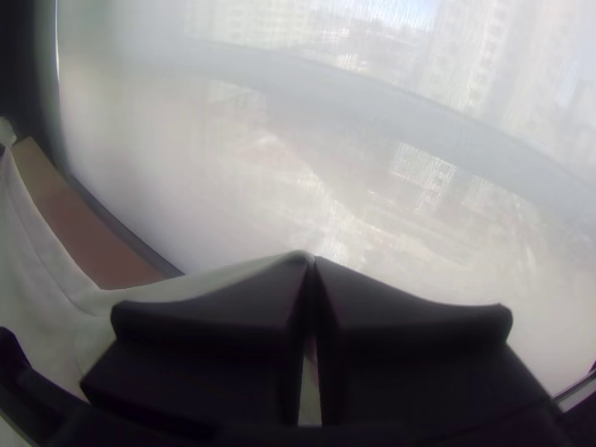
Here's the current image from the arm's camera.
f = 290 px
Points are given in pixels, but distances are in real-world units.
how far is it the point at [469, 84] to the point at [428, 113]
Roughly 6 cm.
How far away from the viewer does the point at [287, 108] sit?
I'd estimate 36 cm.
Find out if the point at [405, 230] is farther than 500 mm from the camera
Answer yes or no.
No
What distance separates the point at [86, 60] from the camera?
Estimated at 49 cm.
